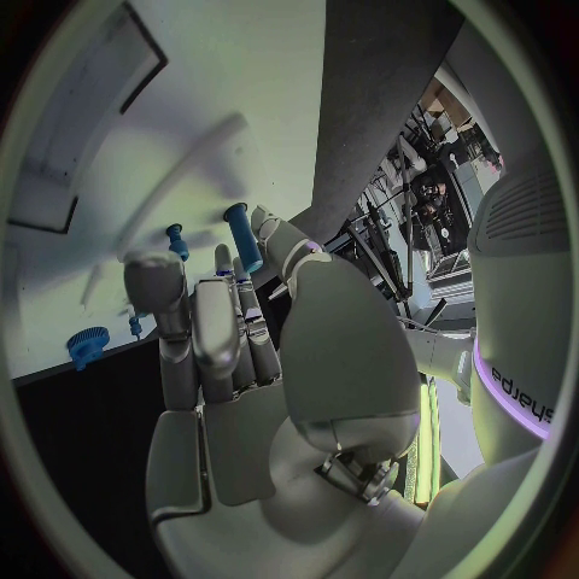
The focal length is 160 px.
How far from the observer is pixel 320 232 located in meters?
0.409

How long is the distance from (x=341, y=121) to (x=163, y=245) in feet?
0.534

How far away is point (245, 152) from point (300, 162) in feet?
0.192

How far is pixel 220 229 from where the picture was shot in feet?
0.447

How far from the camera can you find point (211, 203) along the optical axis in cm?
10.2

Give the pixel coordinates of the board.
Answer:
(181, 122)

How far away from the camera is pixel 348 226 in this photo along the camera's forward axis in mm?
557

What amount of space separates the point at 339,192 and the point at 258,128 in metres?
0.204

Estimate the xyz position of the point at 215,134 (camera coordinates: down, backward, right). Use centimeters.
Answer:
(-6.2, -6.3, -3.5)

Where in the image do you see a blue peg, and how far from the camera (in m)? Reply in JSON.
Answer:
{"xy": [244, 235], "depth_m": 0.115}

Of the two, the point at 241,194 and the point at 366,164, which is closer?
the point at 241,194

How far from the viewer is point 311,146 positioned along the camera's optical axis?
0.374ft

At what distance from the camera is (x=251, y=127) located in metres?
0.072

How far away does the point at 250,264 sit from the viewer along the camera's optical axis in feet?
0.381

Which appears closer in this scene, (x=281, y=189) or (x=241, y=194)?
(x=241, y=194)

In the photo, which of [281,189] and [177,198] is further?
[281,189]

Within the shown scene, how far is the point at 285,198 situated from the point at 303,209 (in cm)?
6.1

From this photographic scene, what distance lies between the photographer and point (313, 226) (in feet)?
1.074

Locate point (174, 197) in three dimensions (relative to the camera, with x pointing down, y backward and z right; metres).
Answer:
(-0.043, -0.077, -0.065)
